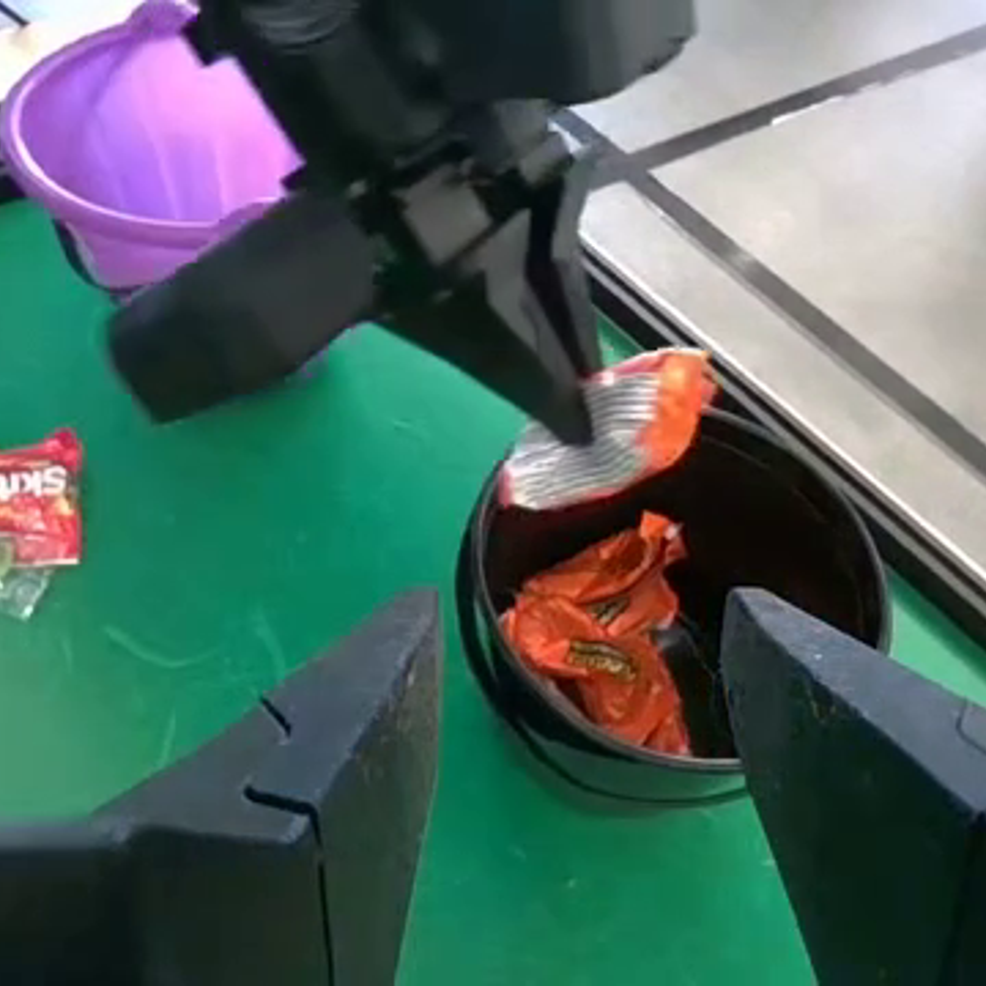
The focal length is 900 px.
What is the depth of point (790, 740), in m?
0.087
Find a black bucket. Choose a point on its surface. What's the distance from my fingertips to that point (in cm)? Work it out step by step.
Where the fingertips would meet: at (607, 640), depth ≈ 10.9 cm
Black bucket: at (779, 538), depth ≈ 36.0 cm
Ahead = object depth − fingertip depth = 36.0 − 10.9 = 25.1 cm
Right of the fingertips ≈ 9.4 cm
Down from the fingertips ≈ 0.2 cm
Straight-line distance = √(ahead² + right² + down²) = √(25.1² + 9.4² + 0.2²) = 26.8 cm
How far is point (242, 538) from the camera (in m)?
0.421
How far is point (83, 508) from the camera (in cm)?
41.8
